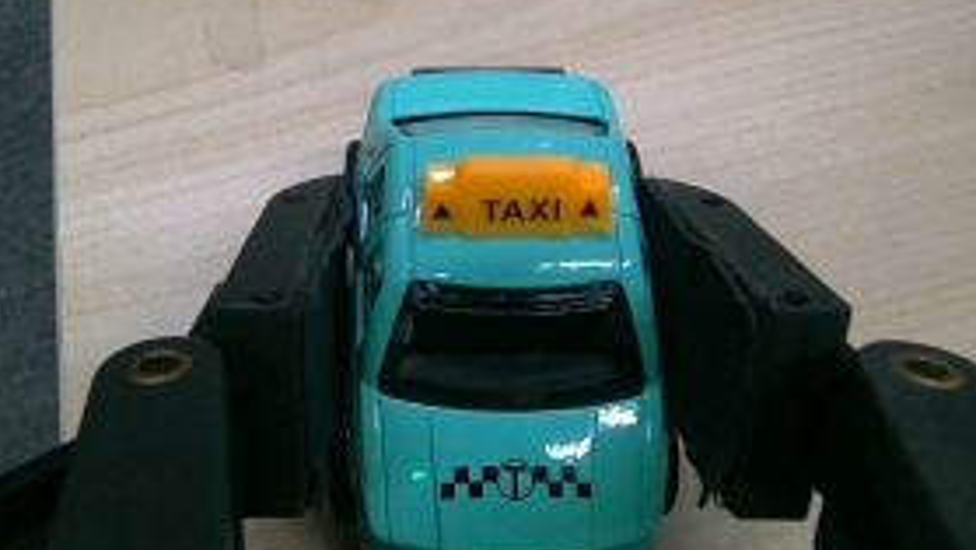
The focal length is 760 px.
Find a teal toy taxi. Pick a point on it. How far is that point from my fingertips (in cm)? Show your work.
Where the fingertips would meet: pixel (499, 246), depth ≈ 11.2 cm
Teal toy taxi: pixel (508, 446), depth ≈ 7.4 cm
Ahead = object depth - fingertip depth = 7.4 - 11.2 = -3.8 cm
Right of the fingertips ≈ -0.3 cm
Down from the fingertips ≈ 1.7 cm
Total distance = sqrt(ahead^2 + right^2 + down^2) = sqrt((-3.8)^2 + (-0.3)^2 + 1.7^2) = 4.2 cm
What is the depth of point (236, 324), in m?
0.069
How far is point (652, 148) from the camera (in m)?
0.126
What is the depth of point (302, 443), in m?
0.072
